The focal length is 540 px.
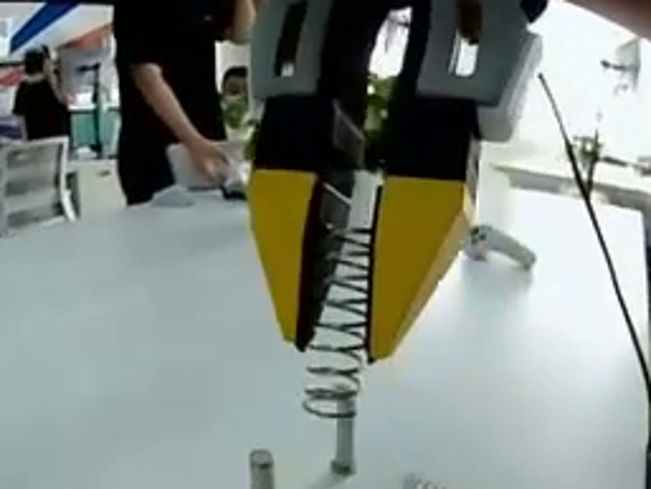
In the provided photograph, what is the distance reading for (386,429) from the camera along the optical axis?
0.366 meters

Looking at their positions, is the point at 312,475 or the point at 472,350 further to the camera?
the point at 472,350

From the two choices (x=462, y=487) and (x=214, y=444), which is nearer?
(x=462, y=487)

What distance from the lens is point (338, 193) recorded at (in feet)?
0.488

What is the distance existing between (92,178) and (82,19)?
8.972ft

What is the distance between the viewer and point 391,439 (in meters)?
0.352

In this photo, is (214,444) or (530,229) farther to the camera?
(530,229)

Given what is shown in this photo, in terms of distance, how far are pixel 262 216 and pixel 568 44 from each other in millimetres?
4896

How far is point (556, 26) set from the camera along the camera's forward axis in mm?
4269

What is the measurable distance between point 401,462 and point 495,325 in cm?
28.8

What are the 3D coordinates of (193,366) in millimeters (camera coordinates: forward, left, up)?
(458, 118, -105)

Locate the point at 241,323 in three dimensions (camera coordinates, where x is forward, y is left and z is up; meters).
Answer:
(0.565, 0.090, -0.083)

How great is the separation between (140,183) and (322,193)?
1550mm

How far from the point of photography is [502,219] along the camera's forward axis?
1.260 meters

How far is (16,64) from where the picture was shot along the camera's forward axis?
14.654 ft

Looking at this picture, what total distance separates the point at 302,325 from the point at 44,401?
1.152ft

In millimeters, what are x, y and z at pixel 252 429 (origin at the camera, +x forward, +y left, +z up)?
(362, 53, -130)

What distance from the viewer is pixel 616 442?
342 mm

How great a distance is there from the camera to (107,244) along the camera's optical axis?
3.089 feet

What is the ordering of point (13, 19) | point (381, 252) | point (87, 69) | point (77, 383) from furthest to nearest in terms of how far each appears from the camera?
point (13, 19) → point (87, 69) → point (77, 383) → point (381, 252)

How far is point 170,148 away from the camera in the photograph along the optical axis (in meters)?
1.529

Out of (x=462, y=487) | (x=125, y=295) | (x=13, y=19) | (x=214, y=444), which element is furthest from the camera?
(x=13, y=19)

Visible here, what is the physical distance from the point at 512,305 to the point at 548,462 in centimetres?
33.8
